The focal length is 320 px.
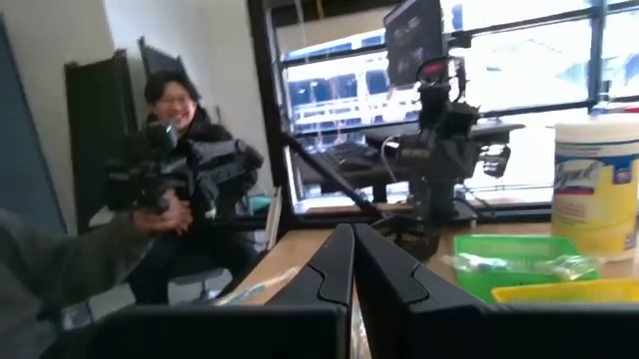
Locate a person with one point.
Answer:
(180, 140)

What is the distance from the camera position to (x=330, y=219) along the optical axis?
77.5 centimetres

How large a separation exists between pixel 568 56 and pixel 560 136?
3.154m

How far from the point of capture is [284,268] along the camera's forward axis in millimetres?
591

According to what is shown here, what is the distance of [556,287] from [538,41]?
333.7cm

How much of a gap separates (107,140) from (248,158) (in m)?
1.806

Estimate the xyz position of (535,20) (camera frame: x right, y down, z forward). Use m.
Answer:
(1.851, -1.410, 2.845)

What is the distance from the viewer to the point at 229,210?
2.982 ft

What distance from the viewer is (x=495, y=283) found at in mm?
397

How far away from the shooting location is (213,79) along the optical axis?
321.2 cm

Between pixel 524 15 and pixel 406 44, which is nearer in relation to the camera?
pixel 406 44

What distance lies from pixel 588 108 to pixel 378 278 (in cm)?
373.9

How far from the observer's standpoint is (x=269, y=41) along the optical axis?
0.701m

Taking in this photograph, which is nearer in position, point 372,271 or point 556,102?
point 372,271

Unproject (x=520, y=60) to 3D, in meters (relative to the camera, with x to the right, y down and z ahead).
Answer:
(1.793, -1.102, 2.972)

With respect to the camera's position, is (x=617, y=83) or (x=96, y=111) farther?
(x=617, y=83)

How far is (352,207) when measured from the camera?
0.805 m

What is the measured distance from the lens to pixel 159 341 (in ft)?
0.115
